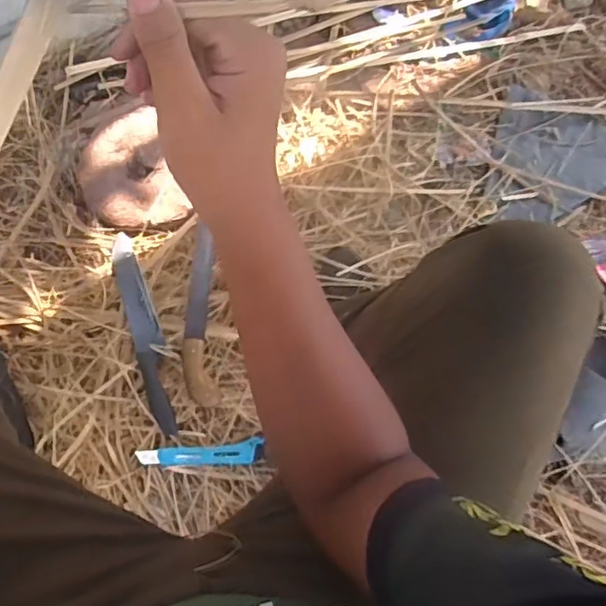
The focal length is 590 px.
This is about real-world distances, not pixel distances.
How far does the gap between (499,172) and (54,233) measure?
2.527ft

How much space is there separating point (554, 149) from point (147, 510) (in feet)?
3.063

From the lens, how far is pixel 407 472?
406 mm

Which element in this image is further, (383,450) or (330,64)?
(330,64)

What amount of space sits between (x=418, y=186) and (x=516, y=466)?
679 mm

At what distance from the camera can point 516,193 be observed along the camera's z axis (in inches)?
42.28

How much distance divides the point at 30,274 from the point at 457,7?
1019mm

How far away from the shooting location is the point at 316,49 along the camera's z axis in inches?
45.13

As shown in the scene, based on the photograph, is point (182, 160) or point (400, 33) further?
point (400, 33)

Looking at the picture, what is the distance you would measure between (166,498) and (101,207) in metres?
0.443

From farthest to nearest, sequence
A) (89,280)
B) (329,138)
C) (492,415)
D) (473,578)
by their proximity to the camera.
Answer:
(329,138), (89,280), (492,415), (473,578)

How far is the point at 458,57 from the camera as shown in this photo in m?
1.201

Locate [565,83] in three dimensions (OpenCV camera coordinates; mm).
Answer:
(490, -423, 1179)

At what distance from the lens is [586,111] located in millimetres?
1147

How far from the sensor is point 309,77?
3.652ft

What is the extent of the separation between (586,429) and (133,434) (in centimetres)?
59.9

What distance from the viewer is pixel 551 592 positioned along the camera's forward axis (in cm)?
27.4

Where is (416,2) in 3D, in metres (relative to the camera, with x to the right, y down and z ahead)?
(0.231, -0.629, 1.229)

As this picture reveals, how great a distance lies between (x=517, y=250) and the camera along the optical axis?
475mm

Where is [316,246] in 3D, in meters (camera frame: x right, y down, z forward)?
(0.018, -0.097, 0.998)

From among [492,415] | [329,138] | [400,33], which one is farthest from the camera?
[400,33]

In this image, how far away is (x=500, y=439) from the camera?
471mm

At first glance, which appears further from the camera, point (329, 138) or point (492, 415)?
point (329, 138)
